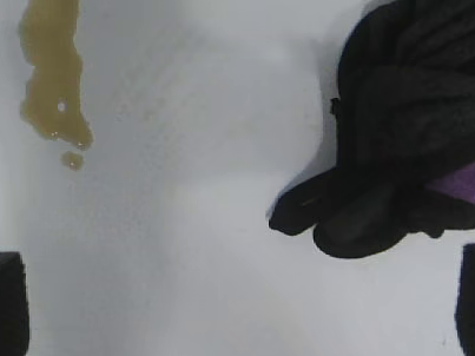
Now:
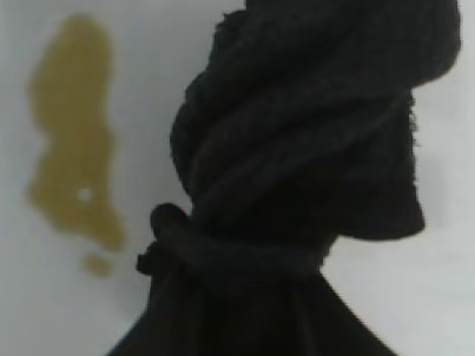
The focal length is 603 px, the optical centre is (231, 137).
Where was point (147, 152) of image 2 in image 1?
[105, 72]
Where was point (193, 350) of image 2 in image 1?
on the gripper
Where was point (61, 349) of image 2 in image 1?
[50, 225]
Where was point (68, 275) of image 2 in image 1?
[53, 169]
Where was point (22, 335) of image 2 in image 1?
[22, 217]
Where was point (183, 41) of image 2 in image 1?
out of view
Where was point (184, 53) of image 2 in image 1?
out of view
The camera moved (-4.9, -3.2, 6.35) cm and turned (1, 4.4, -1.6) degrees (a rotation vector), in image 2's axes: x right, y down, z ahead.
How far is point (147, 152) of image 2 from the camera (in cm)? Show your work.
In image 1: (105, 72)
Lens distortion: small
With the camera's turn undone = (105, 72) rotated by (-1, -4.4, 1.6) degrees = (58, 77)
Shift in x = 58 - 147 = -89 px
Pixels from centre = 58 - 231 = -173 px
Depth = (focal length * move right - pixels from centre * move ahead) / shift = (603 * (-4.9) - (-173) * 6.35) / (-89) = (-2954.7 - (-1098.55)) / (-89) = -1856.15 / (-89) = 20.9 cm
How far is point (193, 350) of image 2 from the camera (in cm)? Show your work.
In image 1: it moves with the camera, so can't triangulate
Depth by eye: about 8.4 cm
